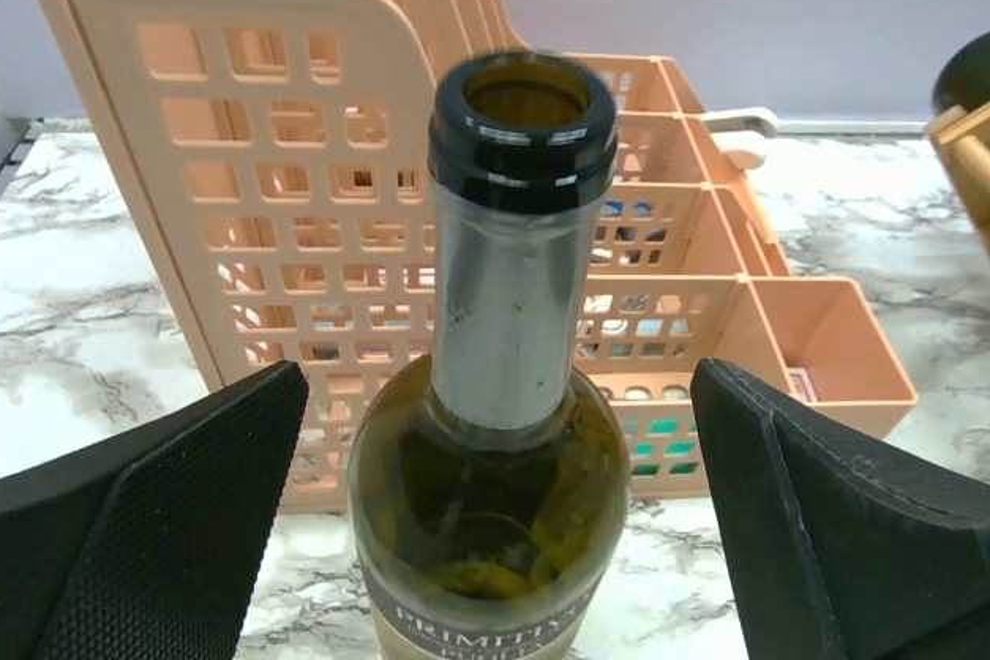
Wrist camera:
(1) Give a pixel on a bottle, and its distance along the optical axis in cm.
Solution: <509, 264>, 11 cm
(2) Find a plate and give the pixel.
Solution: This photo doesn't show any plate.
